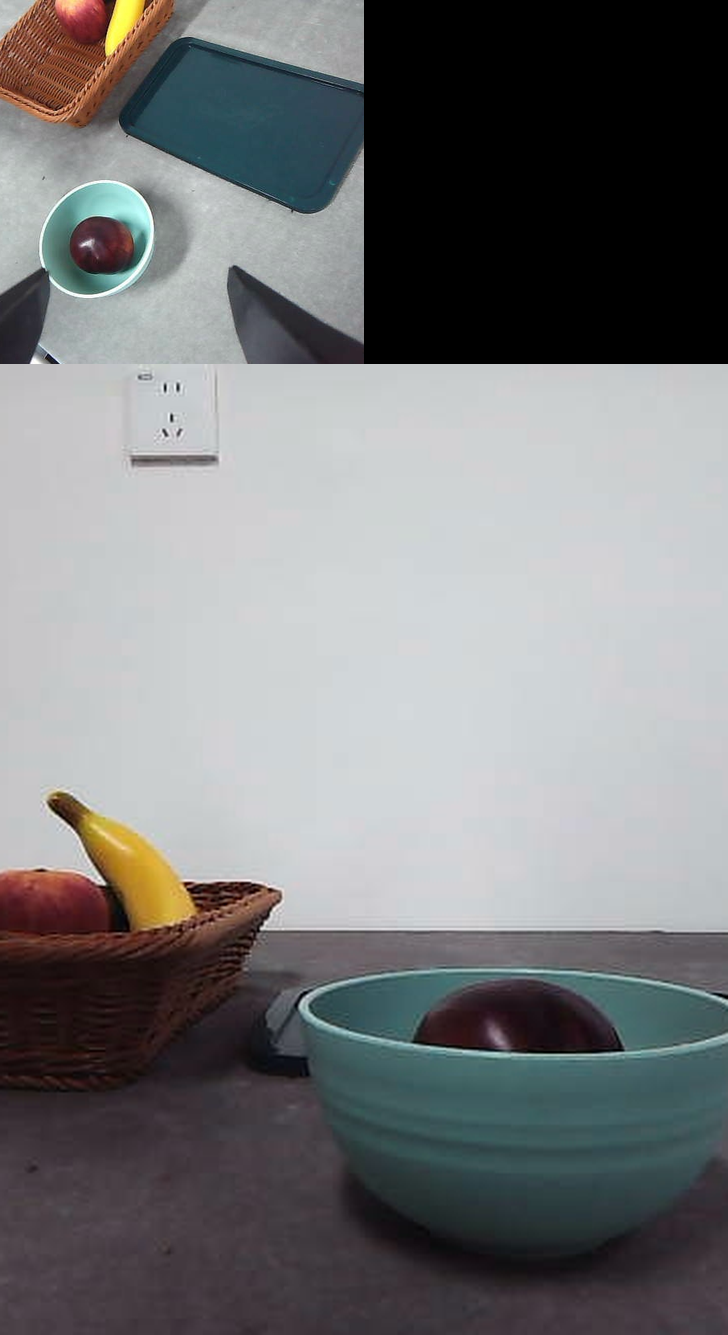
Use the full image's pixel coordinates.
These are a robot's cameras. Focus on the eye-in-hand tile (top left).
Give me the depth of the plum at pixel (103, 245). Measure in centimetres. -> 34.5 centimetres
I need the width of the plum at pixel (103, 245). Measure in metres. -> 0.065 metres
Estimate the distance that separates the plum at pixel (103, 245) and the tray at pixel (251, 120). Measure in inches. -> 8.8 inches
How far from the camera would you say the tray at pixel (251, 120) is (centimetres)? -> 41.8 centimetres
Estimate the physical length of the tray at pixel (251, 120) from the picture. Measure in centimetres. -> 27.1 centimetres
